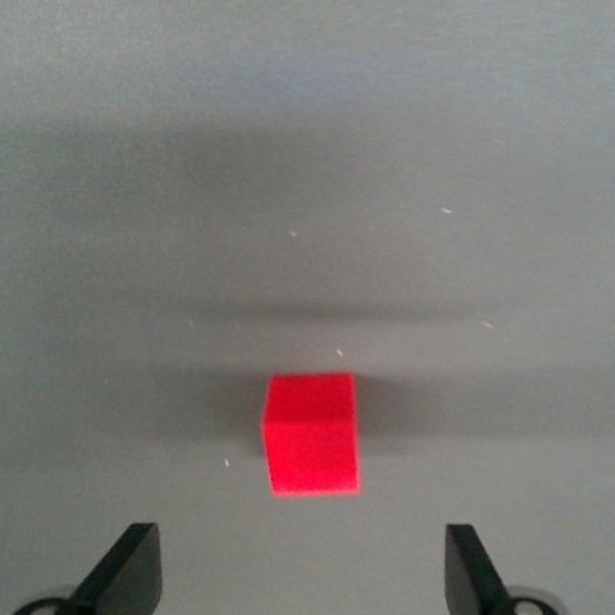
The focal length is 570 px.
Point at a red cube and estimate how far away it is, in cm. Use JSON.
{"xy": [312, 433], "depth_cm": 20.8}
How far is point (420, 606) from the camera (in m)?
0.307
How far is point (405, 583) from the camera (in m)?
0.298
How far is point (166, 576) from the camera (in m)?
0.294
